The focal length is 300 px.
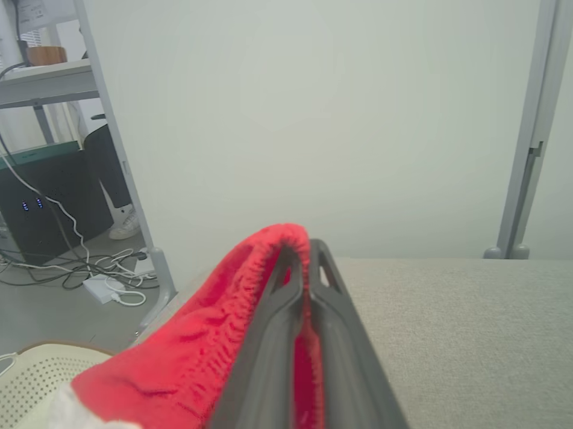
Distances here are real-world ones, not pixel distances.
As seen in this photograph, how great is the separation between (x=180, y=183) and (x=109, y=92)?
274 mm

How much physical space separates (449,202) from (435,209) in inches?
1.37

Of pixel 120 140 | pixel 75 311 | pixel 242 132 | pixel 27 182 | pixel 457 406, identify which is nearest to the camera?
pixel 457 406

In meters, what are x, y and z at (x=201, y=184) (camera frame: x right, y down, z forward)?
(-0.226, -0.080, 0.819)

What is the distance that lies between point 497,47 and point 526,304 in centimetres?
51.8

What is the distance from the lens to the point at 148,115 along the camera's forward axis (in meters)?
0.771

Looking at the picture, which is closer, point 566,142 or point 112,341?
point 566,142

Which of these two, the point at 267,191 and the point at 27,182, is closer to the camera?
the point at 267,191

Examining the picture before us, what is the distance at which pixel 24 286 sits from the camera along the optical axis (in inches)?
52.34

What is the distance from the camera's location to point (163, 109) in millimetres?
758

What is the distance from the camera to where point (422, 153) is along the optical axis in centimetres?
66.4

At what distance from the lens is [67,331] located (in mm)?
1008

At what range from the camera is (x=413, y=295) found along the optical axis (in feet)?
1.243

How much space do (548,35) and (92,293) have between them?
158.8cm

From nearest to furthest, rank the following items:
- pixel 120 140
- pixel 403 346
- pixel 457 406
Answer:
pixel 457 406, pixel 403 346, pixel 120 140

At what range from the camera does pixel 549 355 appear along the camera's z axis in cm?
25.6

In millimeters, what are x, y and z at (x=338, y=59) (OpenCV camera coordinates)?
(112, -331, 633)

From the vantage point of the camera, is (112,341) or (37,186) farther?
(37,186)

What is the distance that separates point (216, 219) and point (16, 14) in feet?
3.081

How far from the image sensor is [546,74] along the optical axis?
558 mm

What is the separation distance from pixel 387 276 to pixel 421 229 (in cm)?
35.9

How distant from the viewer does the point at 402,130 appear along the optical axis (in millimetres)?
655

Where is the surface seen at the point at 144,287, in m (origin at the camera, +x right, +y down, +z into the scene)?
(-0.561, 0.291, 1.206)
